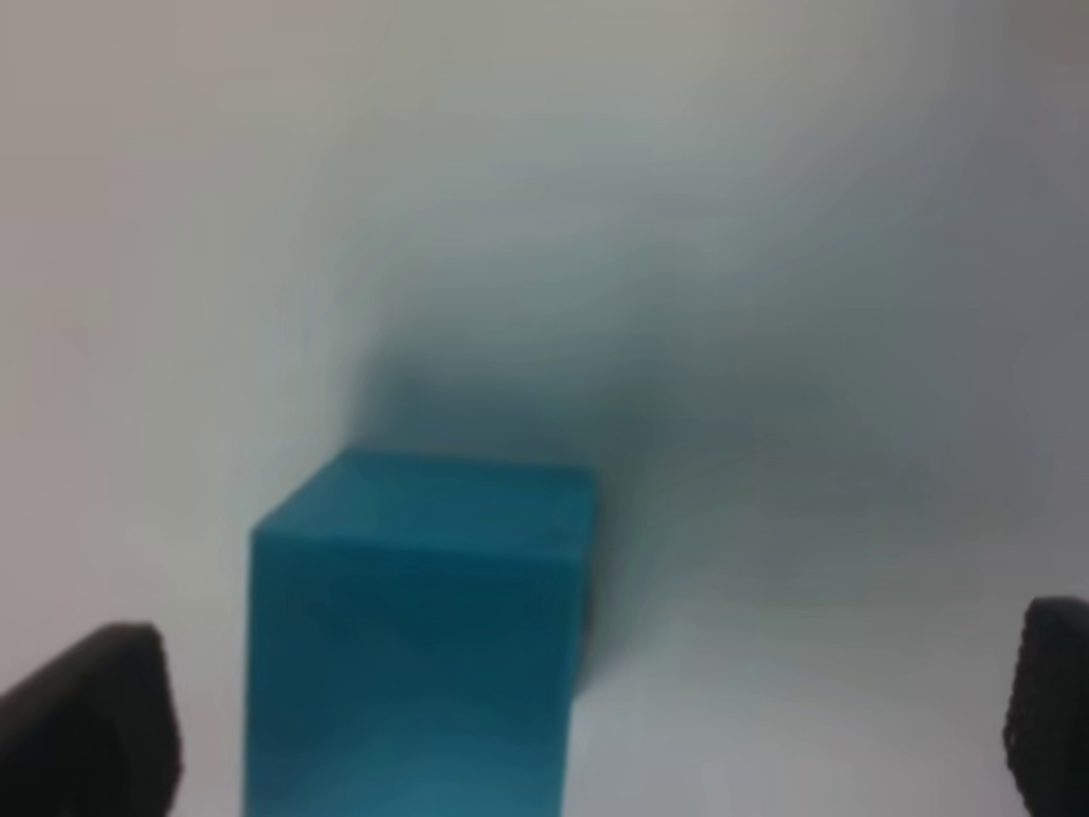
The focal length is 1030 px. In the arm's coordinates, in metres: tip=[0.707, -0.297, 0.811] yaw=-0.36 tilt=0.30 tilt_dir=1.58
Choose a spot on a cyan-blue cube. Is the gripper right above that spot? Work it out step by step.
Cyan-blue cube: pixel (417, 632)
Spot straight below the gripper: (569, 667)
Offset right in the picture ~ -0.018 m
Offset up in the picture ~ 0.004 m
Picture right, in the arm's axes = (cos(yaw), sin(yaw)) = (cos(-0.36), sin(-0.36)) = (0.936, -0.352)
Picture up, in the arm's axes = (-sin(yaw), cos(yaw)) = (0.352, 0.936)
Move = offset right * picture right + offset up * picture up = -0.018 * (0.936, -0.352) + 0.004 * (0.352, 0.936) = (-0.015, 0.010) m
Target = tip + move = (0.707, -0.297) + (-0.015, 0.010) = (0.692, -0.287) m
Length of the move = sqrt((-0.015)**2 + 0.010**2) = 0.018 m
Lined up (within 0.02 m)? 0.018 < 0.02, so yes
